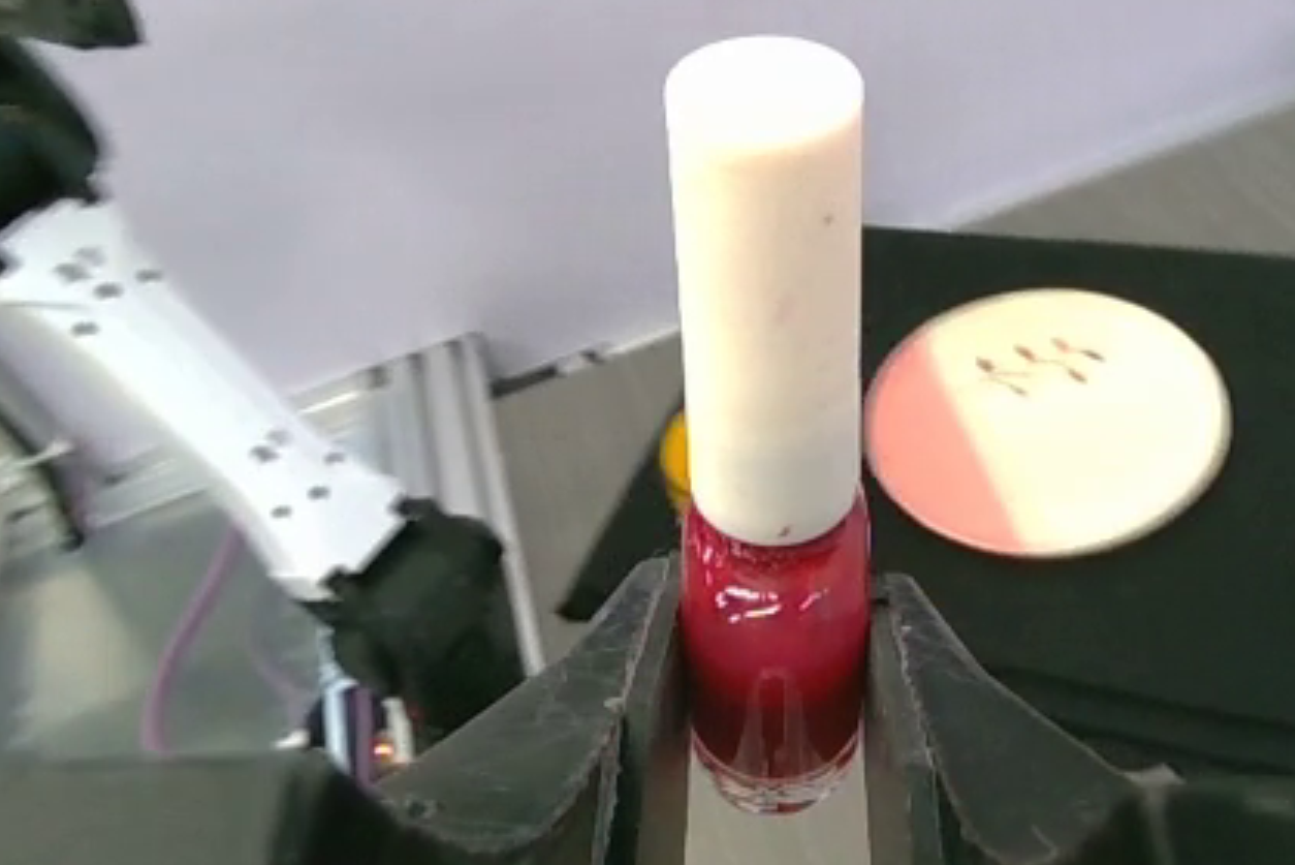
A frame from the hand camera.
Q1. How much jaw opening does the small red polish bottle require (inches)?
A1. 0.6 inches

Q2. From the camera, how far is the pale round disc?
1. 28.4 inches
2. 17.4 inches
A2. 1

